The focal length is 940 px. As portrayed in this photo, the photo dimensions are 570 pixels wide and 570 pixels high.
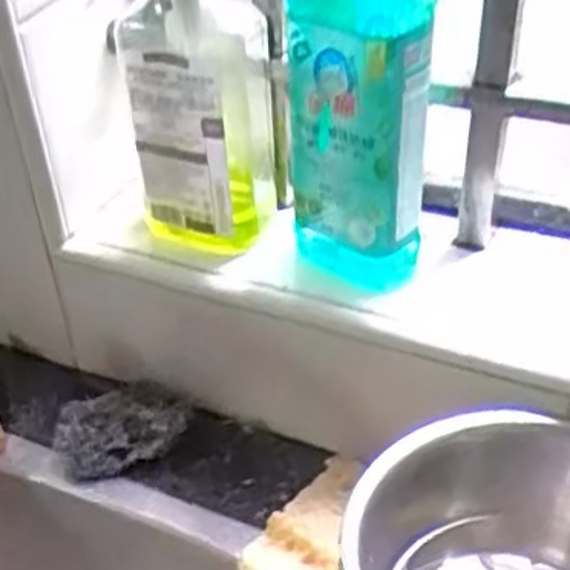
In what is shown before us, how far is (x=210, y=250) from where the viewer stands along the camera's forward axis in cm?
58.2

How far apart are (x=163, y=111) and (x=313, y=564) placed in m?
0.27

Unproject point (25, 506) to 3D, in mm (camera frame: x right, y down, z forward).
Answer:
(-174, 148, 609)

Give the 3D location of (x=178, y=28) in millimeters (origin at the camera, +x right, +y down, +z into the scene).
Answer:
(-65, -152, 580)

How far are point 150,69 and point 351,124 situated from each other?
123 millimetres

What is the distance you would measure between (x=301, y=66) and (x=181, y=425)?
0.23 m

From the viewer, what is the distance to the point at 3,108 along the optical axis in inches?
24.44

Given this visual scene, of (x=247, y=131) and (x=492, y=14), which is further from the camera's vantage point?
(x=247, y=131)

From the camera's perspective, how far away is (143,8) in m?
0.55

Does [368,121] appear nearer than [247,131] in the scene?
Yes

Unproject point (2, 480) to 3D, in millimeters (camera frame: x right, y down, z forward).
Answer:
(-189, 130, 605)

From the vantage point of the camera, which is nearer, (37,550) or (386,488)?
(386,488)

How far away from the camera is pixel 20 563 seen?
2.094 feet

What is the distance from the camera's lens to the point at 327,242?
56.2cm

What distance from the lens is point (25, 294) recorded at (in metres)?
0.85

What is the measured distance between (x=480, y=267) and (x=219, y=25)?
0.21 metres

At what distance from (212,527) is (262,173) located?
0.22m

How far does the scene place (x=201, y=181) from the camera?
1.825 feet

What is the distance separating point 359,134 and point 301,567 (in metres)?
0.23

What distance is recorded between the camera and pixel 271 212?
0.60 meters

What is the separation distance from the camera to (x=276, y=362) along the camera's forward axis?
0.60 meters
